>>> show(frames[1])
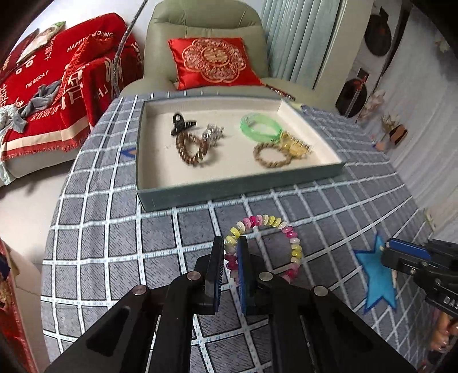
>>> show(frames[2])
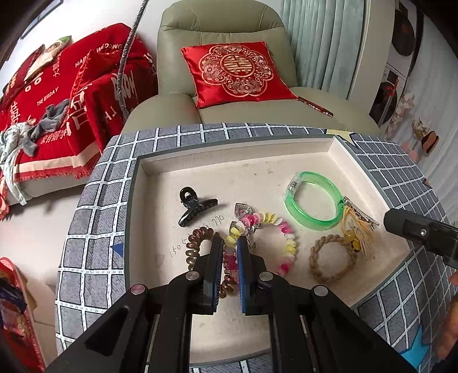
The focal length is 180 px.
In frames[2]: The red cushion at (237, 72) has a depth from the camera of 57.5 centimeters.
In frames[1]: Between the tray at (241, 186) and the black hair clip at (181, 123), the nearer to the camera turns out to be the tray.
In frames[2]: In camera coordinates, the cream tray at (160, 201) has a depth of 18.6 centimeters.
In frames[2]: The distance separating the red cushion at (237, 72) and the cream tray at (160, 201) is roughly 63.8 centimeters.
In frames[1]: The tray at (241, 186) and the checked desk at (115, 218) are 14.3 centimeters apart.
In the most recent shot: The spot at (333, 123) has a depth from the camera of 51.7 centimeters.
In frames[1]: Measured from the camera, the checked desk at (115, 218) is 16.0 centimeters away.
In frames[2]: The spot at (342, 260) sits 14.7 centimeters from the camera.
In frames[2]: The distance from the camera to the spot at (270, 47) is 68.1 centimeters.
